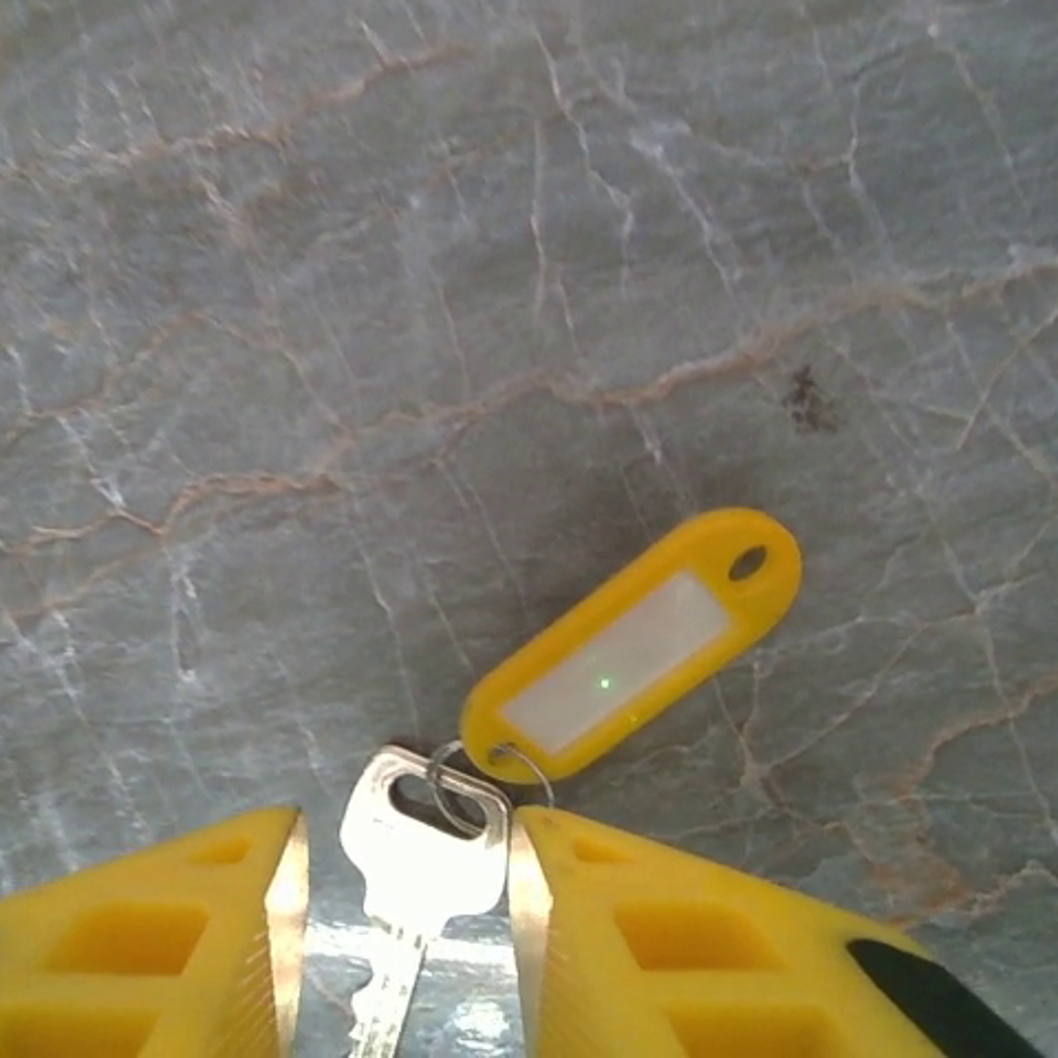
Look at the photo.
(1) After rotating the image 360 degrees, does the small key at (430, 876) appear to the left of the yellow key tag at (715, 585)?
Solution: yes
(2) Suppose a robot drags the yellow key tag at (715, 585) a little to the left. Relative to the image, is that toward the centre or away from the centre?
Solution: toward the centre
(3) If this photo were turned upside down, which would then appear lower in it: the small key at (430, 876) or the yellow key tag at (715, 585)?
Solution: the yellow key tag
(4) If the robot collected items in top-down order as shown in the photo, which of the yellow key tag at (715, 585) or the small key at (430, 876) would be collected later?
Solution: the small key
